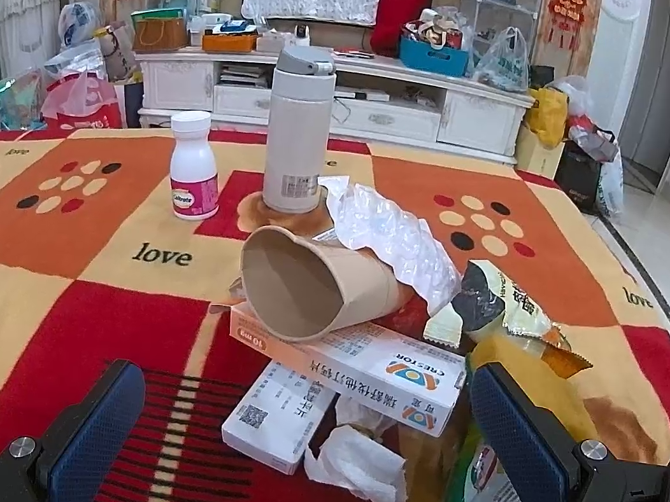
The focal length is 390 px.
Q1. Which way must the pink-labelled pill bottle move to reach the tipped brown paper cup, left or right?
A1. right

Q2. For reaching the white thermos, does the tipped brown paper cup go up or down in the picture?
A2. up

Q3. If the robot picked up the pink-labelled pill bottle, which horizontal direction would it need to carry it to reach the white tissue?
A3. right

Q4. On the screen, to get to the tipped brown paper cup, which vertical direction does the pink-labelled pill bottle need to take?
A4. down

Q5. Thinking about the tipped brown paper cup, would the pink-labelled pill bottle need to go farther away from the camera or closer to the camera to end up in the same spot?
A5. closer

